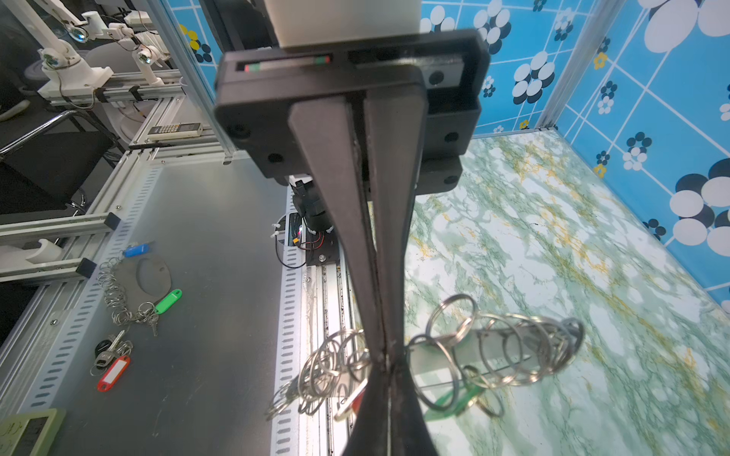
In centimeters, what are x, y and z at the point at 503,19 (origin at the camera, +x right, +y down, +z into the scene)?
(29.4, -47.6, 64.5)

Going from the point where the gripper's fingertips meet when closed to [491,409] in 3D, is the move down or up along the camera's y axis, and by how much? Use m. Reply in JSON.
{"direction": "down", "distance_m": 0.225}

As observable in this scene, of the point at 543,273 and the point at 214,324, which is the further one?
the point at 543,273

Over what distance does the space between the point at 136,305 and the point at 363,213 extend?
2.041 ft

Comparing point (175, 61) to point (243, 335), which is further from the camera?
point (175, 61)

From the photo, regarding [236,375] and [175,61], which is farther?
[175,61]

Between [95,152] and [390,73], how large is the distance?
1.899 metres

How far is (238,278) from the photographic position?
1.694 feet

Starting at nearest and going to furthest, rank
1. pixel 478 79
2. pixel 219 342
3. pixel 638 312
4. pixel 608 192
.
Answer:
pixel 478 79 → pixel 219 342 → pixel 638 312 → pixel 608 192

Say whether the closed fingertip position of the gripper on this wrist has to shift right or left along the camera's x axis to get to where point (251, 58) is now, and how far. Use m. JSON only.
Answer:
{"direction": "left", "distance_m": 0.047}

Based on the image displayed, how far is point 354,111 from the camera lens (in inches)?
3.45

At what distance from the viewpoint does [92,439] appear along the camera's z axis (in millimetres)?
368

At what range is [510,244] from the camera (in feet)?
1.896

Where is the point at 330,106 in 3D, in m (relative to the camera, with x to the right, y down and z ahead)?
(-0.018, -0.035, 0.083)

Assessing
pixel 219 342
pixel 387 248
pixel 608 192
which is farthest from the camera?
pixel 608 192

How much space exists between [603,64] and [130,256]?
1239mm

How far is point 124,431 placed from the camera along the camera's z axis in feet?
1.229

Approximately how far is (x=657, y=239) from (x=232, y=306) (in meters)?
0.941

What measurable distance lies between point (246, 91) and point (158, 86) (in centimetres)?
118.6

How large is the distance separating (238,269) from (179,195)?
0.942 feet

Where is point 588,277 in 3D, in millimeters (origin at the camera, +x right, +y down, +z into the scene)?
(420, 111, 534)

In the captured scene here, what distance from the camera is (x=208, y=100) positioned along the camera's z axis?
2.096ft

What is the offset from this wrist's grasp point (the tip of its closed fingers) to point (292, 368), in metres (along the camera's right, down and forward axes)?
(-0.156, 0.180, 0.332)

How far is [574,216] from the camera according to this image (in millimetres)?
631

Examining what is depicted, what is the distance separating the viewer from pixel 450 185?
0.140m

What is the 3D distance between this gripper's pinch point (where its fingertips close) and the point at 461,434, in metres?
0.396

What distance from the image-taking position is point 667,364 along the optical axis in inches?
17.33
